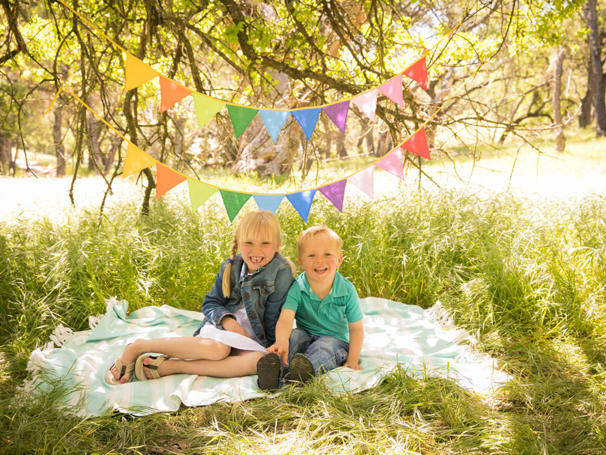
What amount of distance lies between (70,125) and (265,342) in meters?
2.46

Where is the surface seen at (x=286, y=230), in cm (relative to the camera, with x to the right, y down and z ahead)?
(-15, 3, 449)

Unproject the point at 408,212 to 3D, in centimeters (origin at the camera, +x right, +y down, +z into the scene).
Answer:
(96, -14, 446)

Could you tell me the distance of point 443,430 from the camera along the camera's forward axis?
2.18 metres

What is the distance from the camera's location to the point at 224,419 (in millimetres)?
2271

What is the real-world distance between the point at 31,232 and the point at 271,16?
5.17m

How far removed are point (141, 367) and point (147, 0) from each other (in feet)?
8.28

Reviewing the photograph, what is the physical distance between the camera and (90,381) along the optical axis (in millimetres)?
2593

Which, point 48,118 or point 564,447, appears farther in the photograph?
point 48,118

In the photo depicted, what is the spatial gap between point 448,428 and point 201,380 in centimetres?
126

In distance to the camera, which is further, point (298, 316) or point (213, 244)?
point (213, 244)

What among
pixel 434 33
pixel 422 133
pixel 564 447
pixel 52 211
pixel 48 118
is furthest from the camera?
pixel 48 118

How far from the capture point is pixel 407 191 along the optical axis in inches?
231

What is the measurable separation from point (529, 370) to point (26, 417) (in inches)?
99.4

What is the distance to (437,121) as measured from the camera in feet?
14.5

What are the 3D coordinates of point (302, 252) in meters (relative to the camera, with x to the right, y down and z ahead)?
(0.00, 0.14, 2.71)

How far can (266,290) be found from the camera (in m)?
2.74

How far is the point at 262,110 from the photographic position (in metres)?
2.97

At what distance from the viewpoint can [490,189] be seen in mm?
4887

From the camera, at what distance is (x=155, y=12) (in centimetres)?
385

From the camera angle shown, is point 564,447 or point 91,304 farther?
point 91,304

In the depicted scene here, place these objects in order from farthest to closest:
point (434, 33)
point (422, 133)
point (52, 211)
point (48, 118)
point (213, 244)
point (48, 118)
point (434, 33)
point (52, 211)
point (213, 244)
point (422, 133)

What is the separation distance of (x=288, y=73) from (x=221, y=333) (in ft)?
7.77
